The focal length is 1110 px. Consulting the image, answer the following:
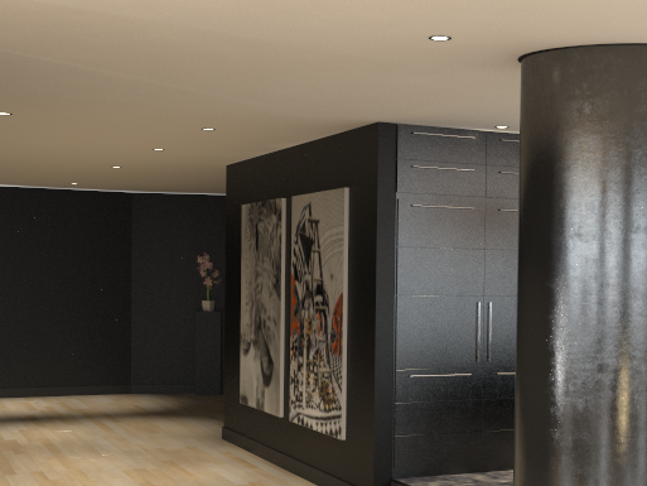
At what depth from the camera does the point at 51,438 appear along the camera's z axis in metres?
11.2

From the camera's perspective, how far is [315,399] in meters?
8.75

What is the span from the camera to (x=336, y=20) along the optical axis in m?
4.80

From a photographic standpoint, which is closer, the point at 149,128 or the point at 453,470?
the point at 453,470

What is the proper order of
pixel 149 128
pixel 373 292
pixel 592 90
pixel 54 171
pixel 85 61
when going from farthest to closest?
pixel 54 171
pixel 149 128
pixel 373 292
pixel 85 61
pixel 592 90

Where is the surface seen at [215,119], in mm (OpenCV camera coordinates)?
(-747, -858, 7989)

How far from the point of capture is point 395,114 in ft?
24.5

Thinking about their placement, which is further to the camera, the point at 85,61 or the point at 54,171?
the point at 54,171

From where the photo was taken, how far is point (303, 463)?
9.03 meters

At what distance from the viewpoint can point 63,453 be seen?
10305mm

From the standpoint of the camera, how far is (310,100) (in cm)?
699

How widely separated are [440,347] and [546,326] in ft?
9.21

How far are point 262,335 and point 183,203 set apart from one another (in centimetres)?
585

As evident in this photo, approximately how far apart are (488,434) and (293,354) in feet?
6.39

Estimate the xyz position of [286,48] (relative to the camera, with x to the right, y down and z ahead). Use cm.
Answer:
(-17, -92, 542)

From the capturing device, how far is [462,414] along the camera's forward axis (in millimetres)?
7997

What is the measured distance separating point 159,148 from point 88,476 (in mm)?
2862

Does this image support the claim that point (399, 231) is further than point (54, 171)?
No

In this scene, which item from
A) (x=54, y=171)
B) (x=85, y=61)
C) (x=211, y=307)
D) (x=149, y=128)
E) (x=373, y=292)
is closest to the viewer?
(x=85, y=61)

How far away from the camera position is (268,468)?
31.1 feet

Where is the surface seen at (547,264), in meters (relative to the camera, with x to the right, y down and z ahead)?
(1.06, 0.10, 5.17)

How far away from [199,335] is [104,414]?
7.86 feet

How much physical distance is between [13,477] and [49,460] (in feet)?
2.81
